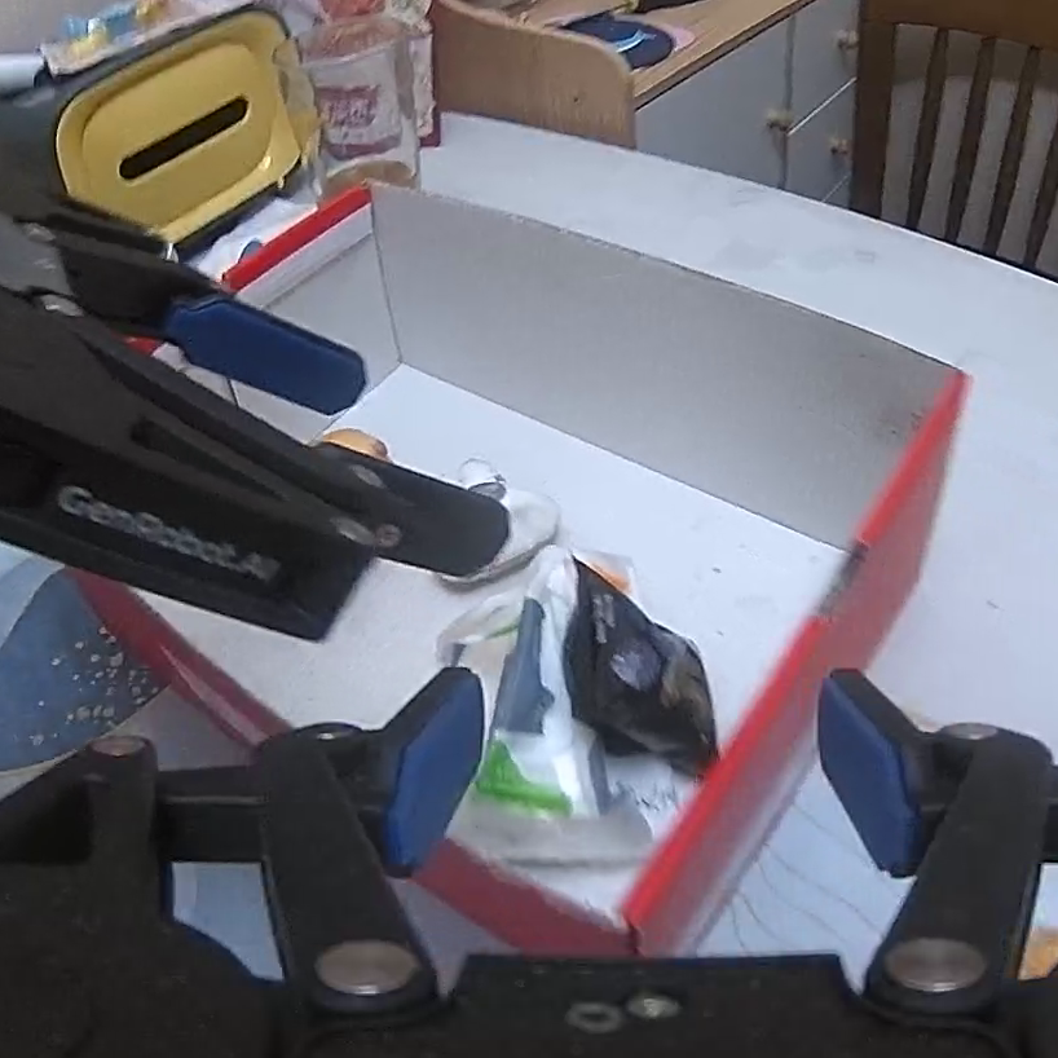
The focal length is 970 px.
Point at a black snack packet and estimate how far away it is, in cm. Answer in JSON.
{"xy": [635, 680], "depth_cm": 28.1}
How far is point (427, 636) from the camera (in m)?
0.364
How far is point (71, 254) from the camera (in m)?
0.171
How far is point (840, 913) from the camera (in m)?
0.283
